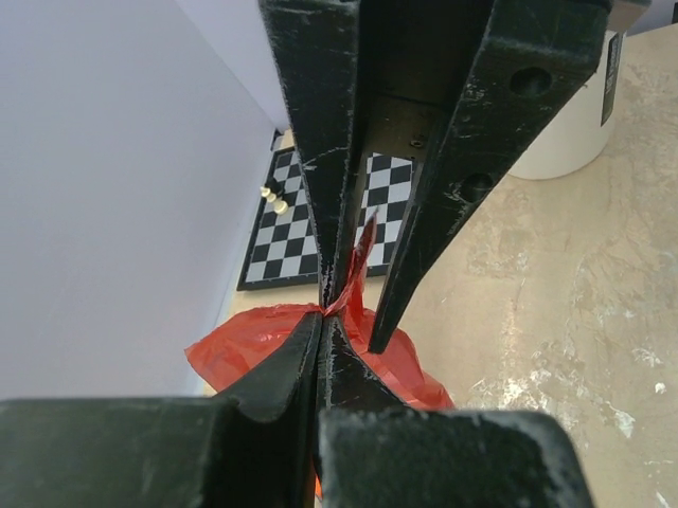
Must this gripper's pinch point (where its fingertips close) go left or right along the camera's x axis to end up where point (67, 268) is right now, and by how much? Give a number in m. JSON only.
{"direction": "left", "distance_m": 0.354}

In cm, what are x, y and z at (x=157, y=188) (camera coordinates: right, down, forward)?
(-30.3, -11.0, 66.1)

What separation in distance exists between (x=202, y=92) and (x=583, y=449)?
790 mm

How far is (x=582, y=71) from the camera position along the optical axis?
7.8 centimetres

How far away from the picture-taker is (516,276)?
1.679ft

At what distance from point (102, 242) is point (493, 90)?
61.5cm

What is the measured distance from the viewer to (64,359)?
1.703 feet

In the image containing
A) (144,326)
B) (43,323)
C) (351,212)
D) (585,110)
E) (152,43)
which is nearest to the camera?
(351,212)

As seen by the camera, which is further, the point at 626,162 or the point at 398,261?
the point at 626,162

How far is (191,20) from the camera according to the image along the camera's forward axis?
0.749 m

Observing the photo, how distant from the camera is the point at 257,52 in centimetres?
79.0

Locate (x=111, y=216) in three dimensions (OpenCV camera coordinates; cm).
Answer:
(-33.7, -5.9, 59.0)

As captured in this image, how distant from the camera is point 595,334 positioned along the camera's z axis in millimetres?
440

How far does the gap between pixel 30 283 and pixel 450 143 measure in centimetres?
57.0

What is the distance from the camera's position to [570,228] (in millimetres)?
510

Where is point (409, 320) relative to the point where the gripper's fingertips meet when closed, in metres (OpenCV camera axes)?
(0.093, 0.059, 0.402)

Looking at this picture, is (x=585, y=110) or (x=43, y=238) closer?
(x=585, y=110)

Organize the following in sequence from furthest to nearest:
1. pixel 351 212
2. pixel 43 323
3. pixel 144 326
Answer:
pixel 144 326 > pixel 43 323 > pixel 351 212

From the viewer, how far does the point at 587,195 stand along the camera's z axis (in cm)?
52.2

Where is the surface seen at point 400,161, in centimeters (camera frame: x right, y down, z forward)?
(9.0, -15.6, 67.3)

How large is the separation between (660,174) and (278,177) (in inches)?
23.72

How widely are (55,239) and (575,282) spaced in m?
0.641

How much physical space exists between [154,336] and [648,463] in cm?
63.1

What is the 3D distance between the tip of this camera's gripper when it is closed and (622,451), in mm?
389

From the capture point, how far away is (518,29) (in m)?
0.076

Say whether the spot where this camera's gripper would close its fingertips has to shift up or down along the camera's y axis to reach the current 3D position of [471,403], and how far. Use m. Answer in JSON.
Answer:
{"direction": "down", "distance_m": 0.141}
